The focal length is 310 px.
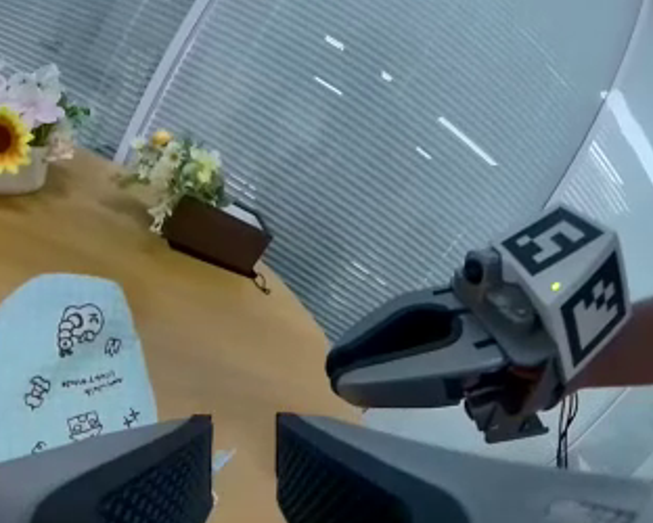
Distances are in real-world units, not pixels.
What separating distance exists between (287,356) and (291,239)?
454mm

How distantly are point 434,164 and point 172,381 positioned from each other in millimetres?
825

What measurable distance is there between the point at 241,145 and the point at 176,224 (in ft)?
1.196

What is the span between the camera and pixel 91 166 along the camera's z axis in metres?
0.578

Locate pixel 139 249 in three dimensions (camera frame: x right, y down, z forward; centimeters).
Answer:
(-29.8, -1.9, 44.9)

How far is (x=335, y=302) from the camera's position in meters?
0.957

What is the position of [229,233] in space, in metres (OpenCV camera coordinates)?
(-0.184, -0.055, 0.582)

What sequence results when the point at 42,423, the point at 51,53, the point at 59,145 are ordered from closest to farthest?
the point at 42,423 < the point at 59,145 < the point at 51,53

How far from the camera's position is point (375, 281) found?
94.8 cm

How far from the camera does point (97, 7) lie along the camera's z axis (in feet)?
1.973

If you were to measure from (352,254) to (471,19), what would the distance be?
2.424 ft

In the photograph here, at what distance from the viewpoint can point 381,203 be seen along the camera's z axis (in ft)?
2.880

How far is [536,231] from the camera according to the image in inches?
8.09

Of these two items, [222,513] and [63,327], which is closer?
[63,327]

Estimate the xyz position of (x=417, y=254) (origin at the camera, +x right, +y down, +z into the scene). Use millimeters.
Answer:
(266, -21, 933)

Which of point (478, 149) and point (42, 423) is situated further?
point (478, 149)

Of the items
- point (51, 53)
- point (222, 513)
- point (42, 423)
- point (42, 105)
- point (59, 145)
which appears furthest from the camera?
point (51, 53)

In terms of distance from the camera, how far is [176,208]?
1.683 feet

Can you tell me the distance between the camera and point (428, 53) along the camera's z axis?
2.491 ft

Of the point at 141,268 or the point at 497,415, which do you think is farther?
the point at 141,268

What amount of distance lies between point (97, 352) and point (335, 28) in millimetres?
879

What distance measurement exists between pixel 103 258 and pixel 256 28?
707mm

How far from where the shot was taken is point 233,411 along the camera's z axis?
0.314 m
